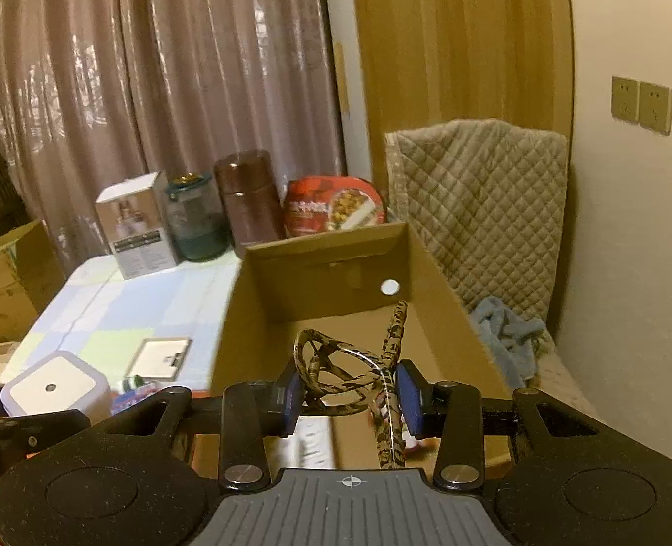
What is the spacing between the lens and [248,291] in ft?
1.424

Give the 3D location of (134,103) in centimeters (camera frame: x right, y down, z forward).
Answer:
(-87.1, -72.9, 129.4)

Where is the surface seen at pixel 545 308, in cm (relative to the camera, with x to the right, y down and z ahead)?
(52.5, 8.9, 82.2)

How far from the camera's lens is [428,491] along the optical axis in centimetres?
5.2

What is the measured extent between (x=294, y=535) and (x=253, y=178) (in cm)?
63.5

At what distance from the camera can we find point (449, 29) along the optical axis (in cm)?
59.2

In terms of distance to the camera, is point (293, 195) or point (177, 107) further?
point (177, 107)

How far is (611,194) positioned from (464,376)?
24.47 inches

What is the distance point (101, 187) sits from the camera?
149.7cm

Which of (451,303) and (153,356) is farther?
(153,356)

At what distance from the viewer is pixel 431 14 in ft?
1.891

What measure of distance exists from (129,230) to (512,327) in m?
0.818

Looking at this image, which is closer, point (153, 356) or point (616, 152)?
point (153, 356)

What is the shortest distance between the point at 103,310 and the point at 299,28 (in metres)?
1.280

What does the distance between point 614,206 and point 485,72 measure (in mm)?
396

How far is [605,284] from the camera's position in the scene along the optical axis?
0.681m

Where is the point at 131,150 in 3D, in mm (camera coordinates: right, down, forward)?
(-928, -556, 1426)

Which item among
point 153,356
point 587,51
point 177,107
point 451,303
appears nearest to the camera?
point 451,303

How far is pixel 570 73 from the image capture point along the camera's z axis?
2.068 feet

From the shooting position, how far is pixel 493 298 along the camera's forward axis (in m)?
0.784

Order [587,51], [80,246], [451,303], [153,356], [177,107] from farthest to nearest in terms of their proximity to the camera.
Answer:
[80,246] → [177,107] → [587,51] → [153,356] → [451,303]

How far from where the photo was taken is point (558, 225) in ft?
2.403

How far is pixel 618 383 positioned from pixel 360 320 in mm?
657
